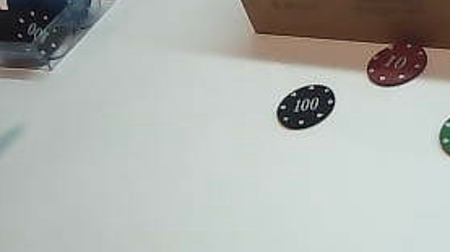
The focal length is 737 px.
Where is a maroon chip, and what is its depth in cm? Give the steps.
Pixel: (395, 64)
Opposite edges: (370, 81), (425, 46)
Size in the image = sqrt((425 - 370)**2 + (81 - 46)**2) = 65 px
Real size ~ 4.1 cm
Depth = focal length * real size / size in the image = 737 * 4.1 / 65 = 46.5 cm
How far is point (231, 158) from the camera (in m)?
0.454
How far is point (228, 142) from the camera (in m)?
0.466
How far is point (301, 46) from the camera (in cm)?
51.3
